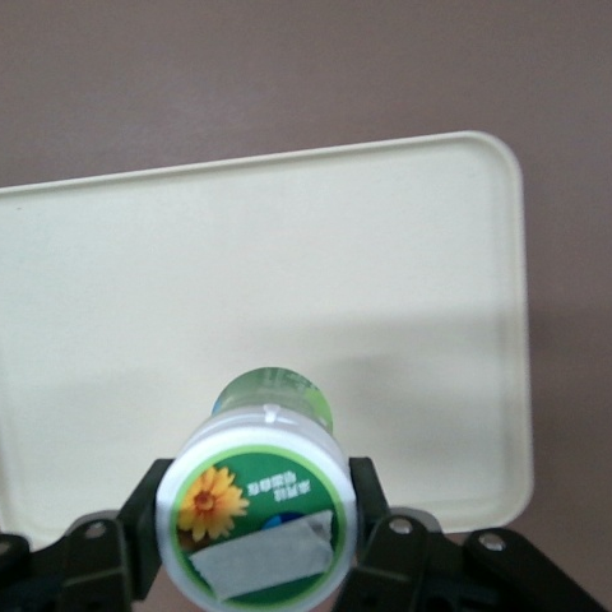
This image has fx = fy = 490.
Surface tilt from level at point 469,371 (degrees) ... 1
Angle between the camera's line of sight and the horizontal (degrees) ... 81
